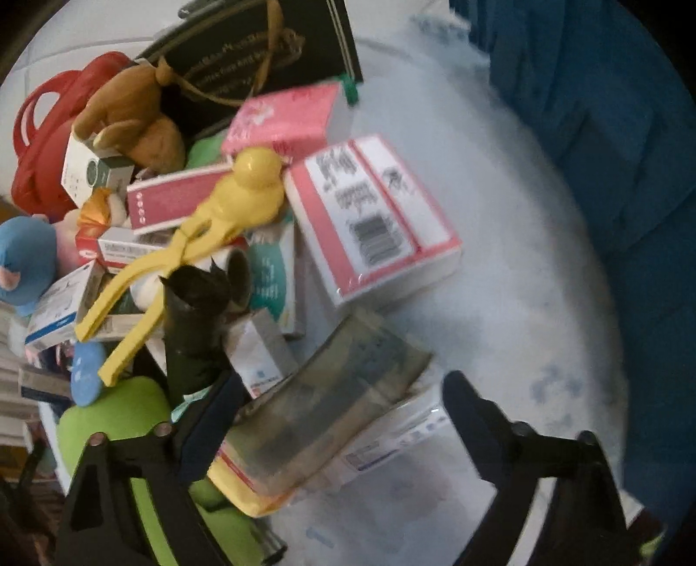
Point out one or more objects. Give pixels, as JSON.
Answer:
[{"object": "clear-wrapped olive pack", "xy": [330, 401]}, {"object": "red-and-white carton", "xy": [374, 221]}, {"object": "blue crate", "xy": [609, 143]}]

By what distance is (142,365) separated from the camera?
0.18 m
